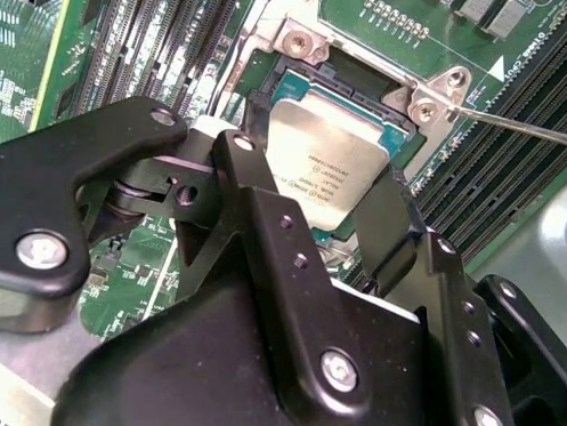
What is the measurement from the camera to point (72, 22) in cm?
10.4

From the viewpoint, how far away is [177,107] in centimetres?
14.3

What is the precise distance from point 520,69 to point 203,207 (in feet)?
0.356

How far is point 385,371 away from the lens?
7.8 centimetres

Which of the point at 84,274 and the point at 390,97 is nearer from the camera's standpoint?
the point at 84,274

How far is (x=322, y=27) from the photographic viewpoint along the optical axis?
127 millimetres

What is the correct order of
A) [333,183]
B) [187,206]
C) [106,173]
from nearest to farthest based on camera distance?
[106,173] < [187,206] < [333,183]

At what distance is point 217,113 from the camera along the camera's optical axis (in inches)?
5.70

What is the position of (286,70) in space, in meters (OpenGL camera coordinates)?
(0.001, 0.042, -0.131)

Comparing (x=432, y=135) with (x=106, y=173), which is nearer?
(x=106, y=173)

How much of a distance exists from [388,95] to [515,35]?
41 millimetres

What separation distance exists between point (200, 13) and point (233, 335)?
3.80 inches

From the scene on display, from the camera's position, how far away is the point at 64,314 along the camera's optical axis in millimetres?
64

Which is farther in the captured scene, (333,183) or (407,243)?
(333,183)

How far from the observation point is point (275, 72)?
13.5cm

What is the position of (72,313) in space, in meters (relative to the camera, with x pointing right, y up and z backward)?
(-0.031, -0.015, -0.067)

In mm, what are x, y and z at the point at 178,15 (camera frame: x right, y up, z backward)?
(-30, 57, -126)

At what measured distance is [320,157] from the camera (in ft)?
0.483

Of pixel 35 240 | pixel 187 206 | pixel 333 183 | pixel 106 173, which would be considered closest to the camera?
pixel 35 240

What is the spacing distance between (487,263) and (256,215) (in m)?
0.136

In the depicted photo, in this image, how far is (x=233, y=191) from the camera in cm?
9.5

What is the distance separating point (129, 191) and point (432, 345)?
0.237 ft

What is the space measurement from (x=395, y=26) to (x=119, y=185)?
0.298ft
